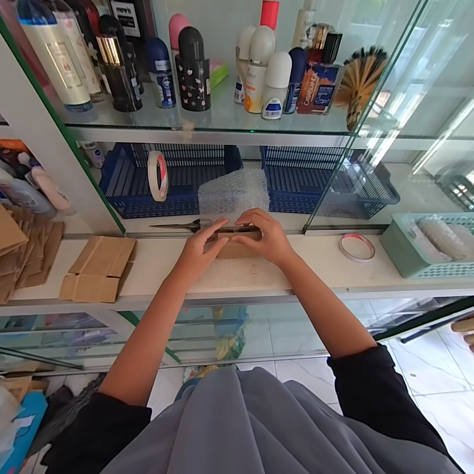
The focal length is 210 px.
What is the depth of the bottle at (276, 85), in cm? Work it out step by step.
Edges: (282, 50), (270, 120)
Physical span ≈ 11.3 cm
Span in pixels = sqrt((282 - 270)^2 + (120 - 50)^2) = 71 px
Depth = focal length * physical span / span in pixels = 210 * 11.3 / 71 = 33.4 cm
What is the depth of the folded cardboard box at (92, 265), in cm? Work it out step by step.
Edges: (109, 236), (84, 302)
Physical span ≈ 14.6 cm
Span in pixels = sqrt((109 - 84)^2 + (302 - 236)^2) = 71 px
Depth = focal length * physical span / span in pixels = 210 * 14.6 / 71 = 43.2 cm
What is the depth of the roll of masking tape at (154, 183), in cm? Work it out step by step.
Edges: (155, 150), (160, 202)
Physical span ≈ 9.6 cm
Span in pixels = sqrt((160 - 155)^2 + (202 - 150)^2) = 52 px
Depth = focal length * physical span / span in pixels = 210 * 9.6 / 52 = 38.8 cm
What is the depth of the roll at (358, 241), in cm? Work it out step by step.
Edges: (339, 248), (374, 248)
Physical span ≈ 9.0 cm
Span in pixels = 374 - 339 = 35 px
Depth = focal length * physical span / span in pixels = 210 * 9.0 / 35 = 54.0 cm
